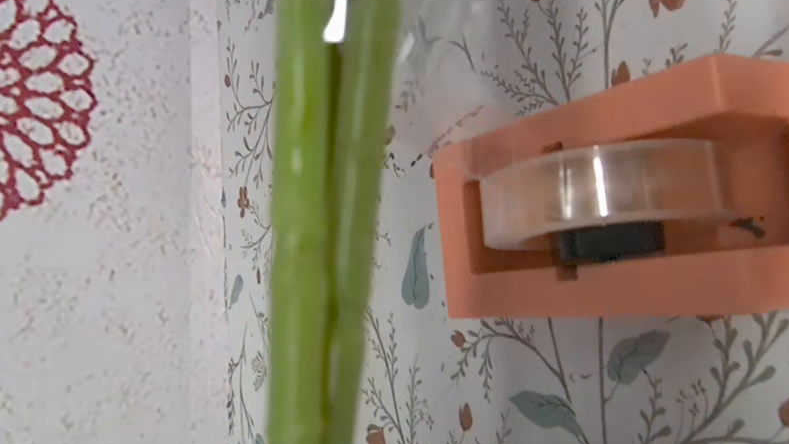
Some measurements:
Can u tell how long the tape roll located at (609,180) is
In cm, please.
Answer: 4.8
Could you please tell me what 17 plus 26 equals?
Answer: 17 plus 26 equals 43.
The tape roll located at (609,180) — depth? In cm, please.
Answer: 12.7
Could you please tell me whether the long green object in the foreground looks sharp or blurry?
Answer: It looks somewhat blurry.
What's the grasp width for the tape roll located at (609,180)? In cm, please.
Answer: 1.4
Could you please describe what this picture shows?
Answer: The picture shows long green stalk-like objects in front of a pale surface patterned with leaves and flowers, with an orange tape dispenser holding a clear roll on the right and part of a red lacy design on a speckled surface at the left.
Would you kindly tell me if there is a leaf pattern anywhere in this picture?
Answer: Yes, there are leaves printed on the pale patterned surface.
